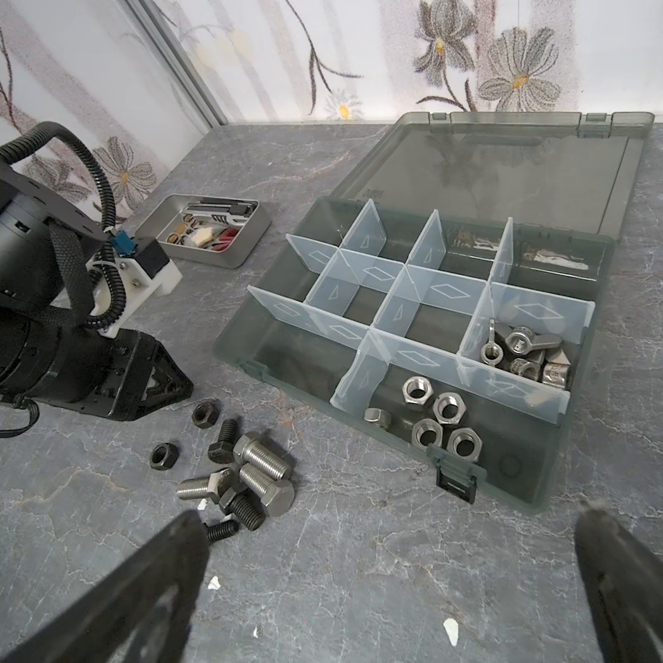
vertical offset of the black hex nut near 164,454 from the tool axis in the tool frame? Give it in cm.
down: 17.6
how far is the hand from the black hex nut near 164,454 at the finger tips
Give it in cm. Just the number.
34.2
